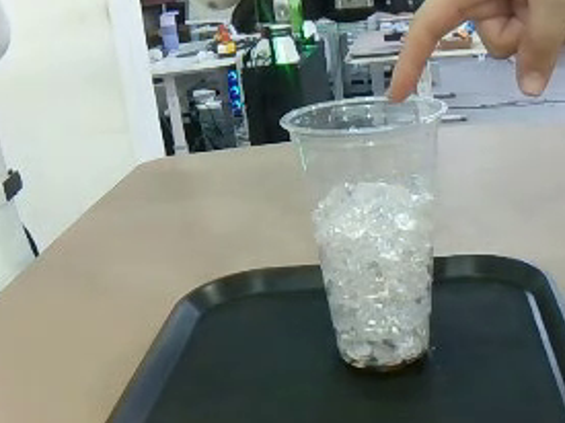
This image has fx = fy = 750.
1. How wide is the ice from the gripper's point of view (cm)? A rough figure will do. Tell me briefly.
For the ice, the width is 6 cm.
2. How much distance separates the camera from the iced cup (cm)? A rough figure will do. Tell me briefly.
In this image, the depth of the iced cup is roughly 36 cm.
